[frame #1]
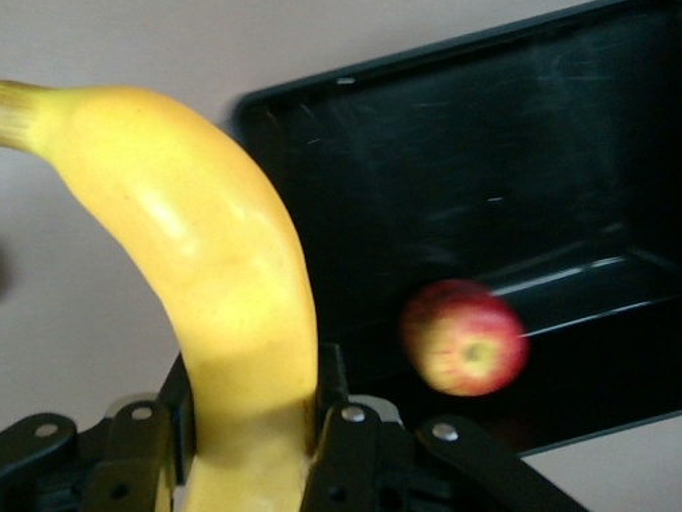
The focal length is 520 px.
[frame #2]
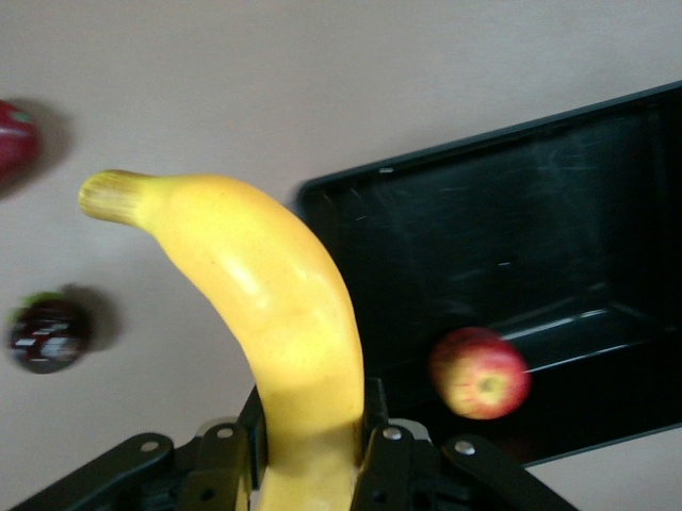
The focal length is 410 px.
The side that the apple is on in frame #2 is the right.
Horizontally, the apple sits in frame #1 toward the right.
